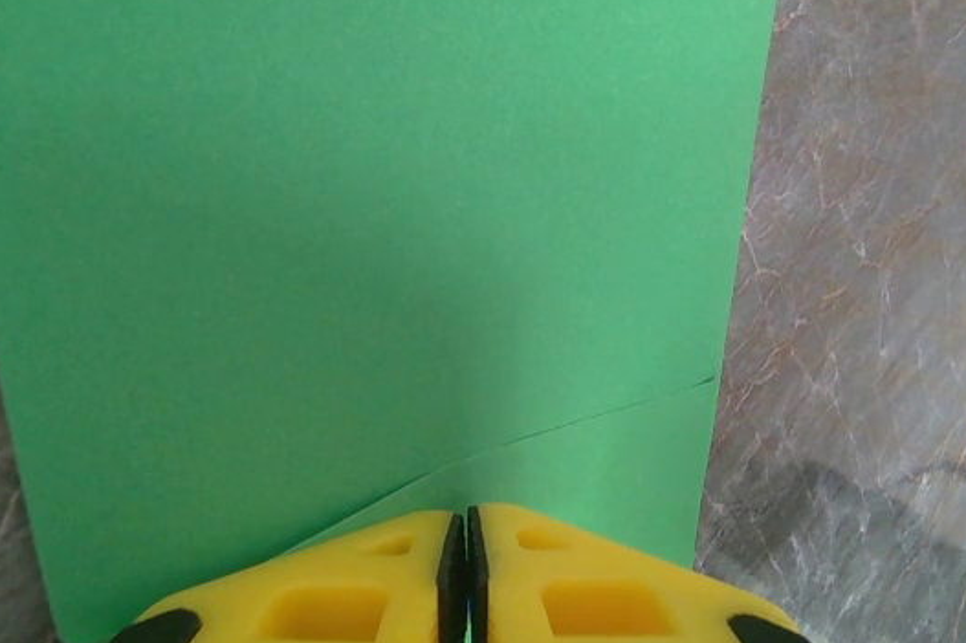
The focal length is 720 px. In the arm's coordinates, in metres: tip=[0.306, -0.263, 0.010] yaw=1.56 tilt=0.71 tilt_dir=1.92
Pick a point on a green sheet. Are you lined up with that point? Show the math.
Green sheet: at (352, 130)
Spot straight below the gripper: (458, 534)
Gap right in the image ≈ -0.014 m
Gap up in the image ≈ 0.053 m
Image right, in the arm's axes = (cos(yaw), sin(yaw)) = (cos(1.56), sin(1.56)) = (0.011, 1.000)
Image up, in the arm's axes = (-sin(yaw), cos(yaw)) = (-1.000, 0.011)
Move = gap right × image right + gap up × image up = -0.014 × (0.011, 1.000) + 0.053 × (-1.000, 0.011) = (-0.053, -0.013) m
New position = tip + move = (0.306, -0.263) + (-0.053, -0.013) = (0.253, -0.276) m
Distance to move = √((-0.053)² + (-0.013)²) = 0.055 m
Lined up (within 0.02 m)? 0.055 ≥ 0.02, so no
